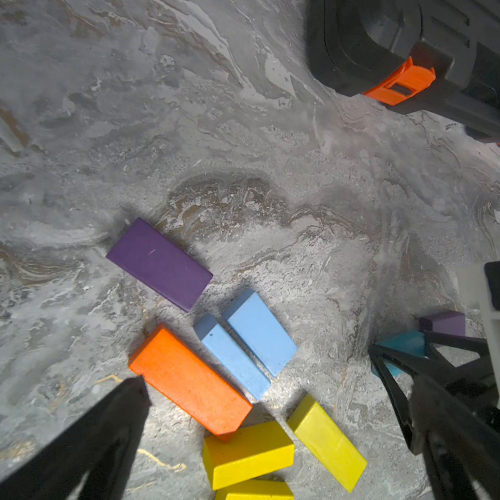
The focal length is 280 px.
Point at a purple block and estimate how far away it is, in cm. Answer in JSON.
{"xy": [147, 256], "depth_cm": 17.4}
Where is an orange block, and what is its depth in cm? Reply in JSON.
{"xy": [172, 368], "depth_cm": 18.0}
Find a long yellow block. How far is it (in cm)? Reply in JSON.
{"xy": [324, 440], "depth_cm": 23.6}
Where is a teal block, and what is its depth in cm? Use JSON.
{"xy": [408, 342], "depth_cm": 27.9}
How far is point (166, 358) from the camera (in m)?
0.179
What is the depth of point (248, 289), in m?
0.217
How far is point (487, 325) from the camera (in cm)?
19.9
